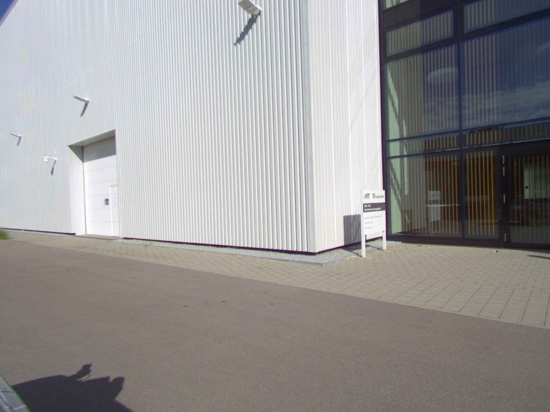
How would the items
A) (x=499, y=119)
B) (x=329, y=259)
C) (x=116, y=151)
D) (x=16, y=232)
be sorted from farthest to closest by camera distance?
(x=16, y=232)
(x=116, y=151)
(x=499, y=119)
(x=329, y=259)

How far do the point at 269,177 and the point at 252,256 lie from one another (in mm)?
1930

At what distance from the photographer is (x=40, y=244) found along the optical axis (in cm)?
1405

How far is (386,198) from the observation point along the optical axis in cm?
880

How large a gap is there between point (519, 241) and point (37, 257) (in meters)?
13.2

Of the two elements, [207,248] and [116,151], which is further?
[116,151]

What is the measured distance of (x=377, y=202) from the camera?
27.3 ft

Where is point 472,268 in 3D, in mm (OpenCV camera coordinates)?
(3510, 1089, 6282)

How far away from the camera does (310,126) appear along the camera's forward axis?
780cm

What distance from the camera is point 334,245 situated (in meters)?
8.35

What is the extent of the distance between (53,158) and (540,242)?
21145mm

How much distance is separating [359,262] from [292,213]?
1.85 m

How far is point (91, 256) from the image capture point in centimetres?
1013

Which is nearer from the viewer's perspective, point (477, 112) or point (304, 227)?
point (304, 227)

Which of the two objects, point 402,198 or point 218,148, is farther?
point 402,198

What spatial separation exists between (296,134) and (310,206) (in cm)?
168

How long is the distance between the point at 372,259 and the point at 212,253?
415 centimetres

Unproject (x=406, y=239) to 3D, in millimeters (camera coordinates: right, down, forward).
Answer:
(3848, 944, 10258)

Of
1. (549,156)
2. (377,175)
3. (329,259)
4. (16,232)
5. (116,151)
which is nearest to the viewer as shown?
(329,259)

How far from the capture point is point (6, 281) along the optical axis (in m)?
7.16

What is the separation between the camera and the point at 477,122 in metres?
9.17

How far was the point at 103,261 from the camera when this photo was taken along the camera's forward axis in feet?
29.3

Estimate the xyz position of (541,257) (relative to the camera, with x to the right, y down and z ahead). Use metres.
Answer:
(5.54, 1.03, 7.37)
